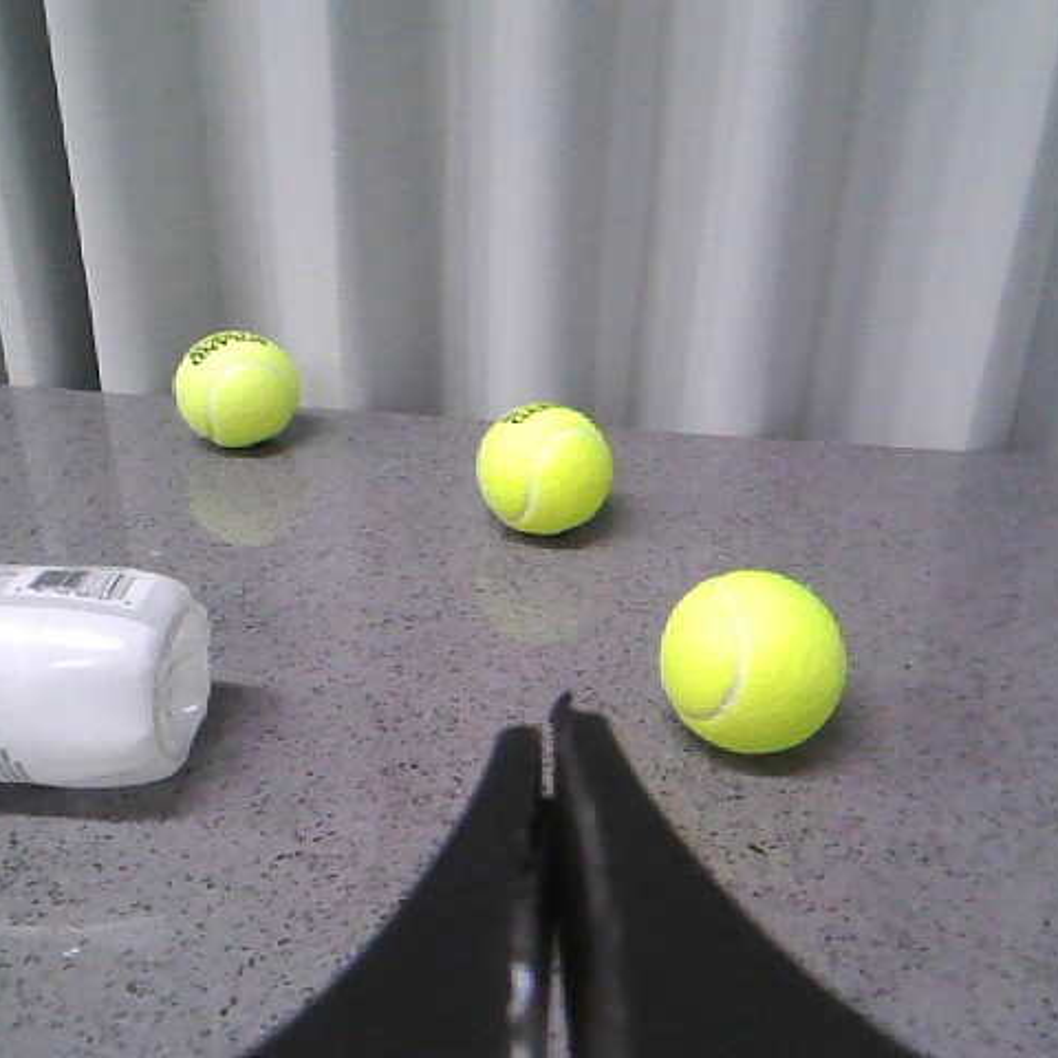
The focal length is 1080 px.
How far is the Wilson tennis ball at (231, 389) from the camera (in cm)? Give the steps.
Physical size ≈ 6.8 cm
Edges: (175, 389), (298, 389)
Size in pixels = 298 - 175 = 123 px
Distance = focal length × physical size / size in pixels = 1080 × 6.8 / 123 = 59.7 cm
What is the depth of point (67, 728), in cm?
33.8
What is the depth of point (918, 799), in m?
0.386
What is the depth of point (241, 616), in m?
0.479
